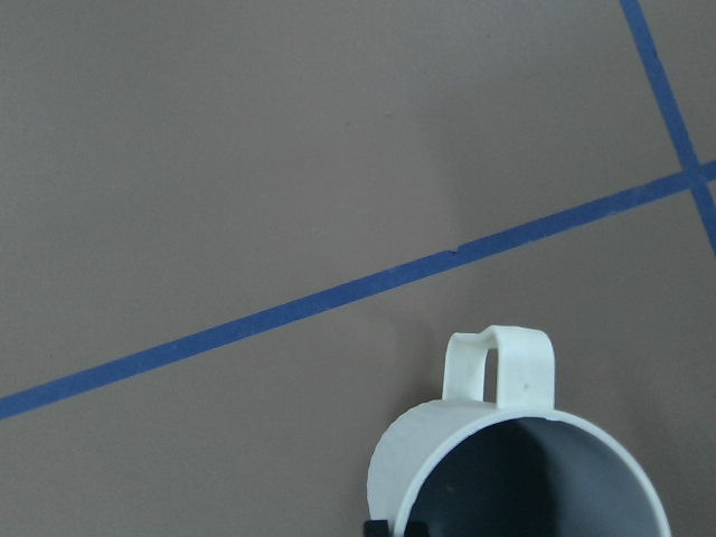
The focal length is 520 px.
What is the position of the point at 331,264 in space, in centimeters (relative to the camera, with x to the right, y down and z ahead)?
(-1.3, -0.4, 26.1)

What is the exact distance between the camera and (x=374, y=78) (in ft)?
0.878

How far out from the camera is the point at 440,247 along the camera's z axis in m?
0.263

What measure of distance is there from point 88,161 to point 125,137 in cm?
2.2

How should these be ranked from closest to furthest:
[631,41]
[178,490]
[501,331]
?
[501,331], [178,490], [631,41]

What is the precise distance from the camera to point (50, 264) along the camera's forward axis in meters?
0.255

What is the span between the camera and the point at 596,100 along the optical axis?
0.891 ft

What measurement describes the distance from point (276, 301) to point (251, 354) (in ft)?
0.094

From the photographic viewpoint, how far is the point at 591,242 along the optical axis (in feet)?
0.875

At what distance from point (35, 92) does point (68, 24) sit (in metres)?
0.039

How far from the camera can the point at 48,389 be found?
251 mm

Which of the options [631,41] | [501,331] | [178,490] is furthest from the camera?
[631,41]

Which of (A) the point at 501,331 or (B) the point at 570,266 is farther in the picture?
(B) the point at 570,266

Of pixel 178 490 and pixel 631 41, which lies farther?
pixel 631 41

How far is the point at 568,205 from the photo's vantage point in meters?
0.268

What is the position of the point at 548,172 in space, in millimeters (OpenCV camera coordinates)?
(98, -51, 268)

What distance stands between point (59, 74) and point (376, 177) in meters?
0.168

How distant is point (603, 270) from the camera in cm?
26.6

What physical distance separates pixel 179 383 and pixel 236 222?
3.30 inches

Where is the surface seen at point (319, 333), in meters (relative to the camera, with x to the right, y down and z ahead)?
(-0.019, 0.031, 0.258)

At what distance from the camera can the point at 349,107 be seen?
26.6 centimetres

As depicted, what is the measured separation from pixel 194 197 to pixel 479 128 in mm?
149
